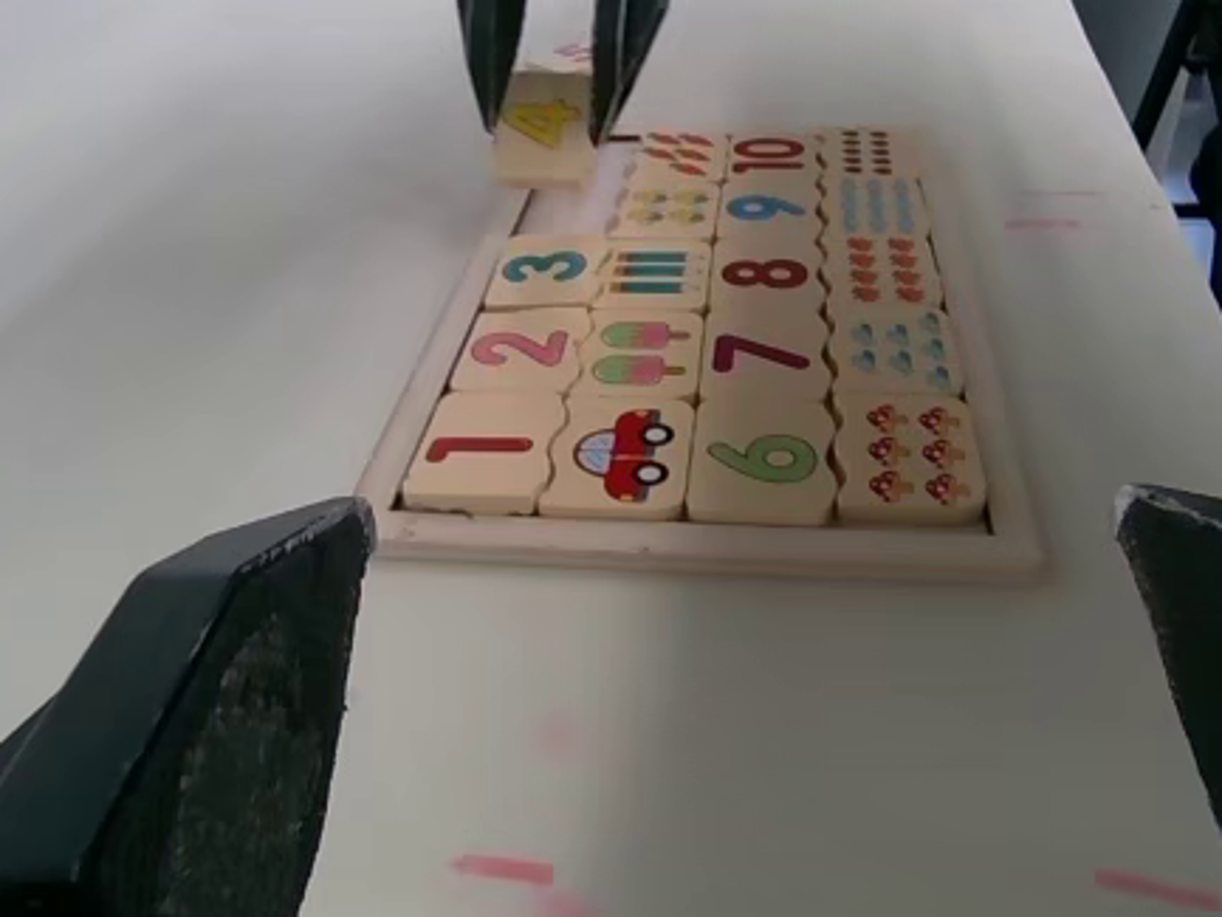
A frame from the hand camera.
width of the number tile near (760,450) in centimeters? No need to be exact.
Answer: 3 centimeters
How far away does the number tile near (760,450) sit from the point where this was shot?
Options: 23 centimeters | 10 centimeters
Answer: 23 centimeters
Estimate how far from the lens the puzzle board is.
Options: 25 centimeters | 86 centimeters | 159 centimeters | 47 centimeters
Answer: 25 centimeters
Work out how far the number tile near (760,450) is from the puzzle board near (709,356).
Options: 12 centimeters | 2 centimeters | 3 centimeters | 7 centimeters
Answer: 3 centimeters
